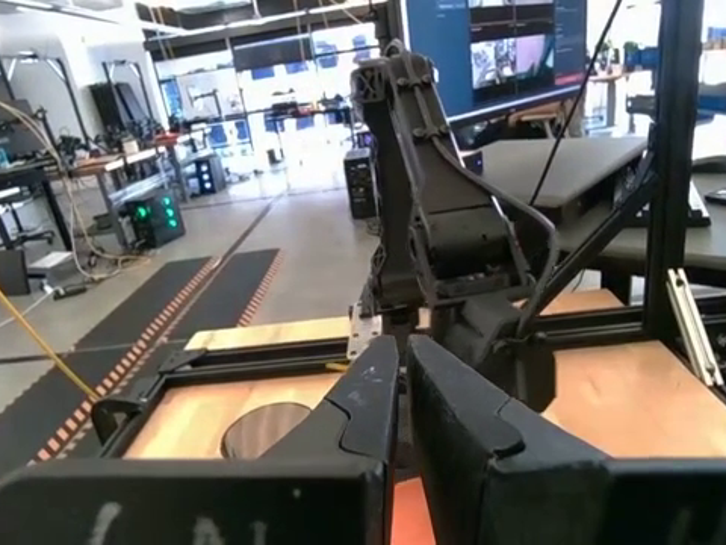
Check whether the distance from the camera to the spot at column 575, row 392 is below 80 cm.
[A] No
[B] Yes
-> B
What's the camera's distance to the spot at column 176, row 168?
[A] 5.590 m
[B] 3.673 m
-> A
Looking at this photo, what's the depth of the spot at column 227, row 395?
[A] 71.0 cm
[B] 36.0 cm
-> A
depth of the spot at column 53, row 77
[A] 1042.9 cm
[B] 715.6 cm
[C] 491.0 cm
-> C
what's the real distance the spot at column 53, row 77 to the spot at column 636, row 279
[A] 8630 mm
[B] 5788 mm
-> B
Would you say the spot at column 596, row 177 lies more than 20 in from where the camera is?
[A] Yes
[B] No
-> A
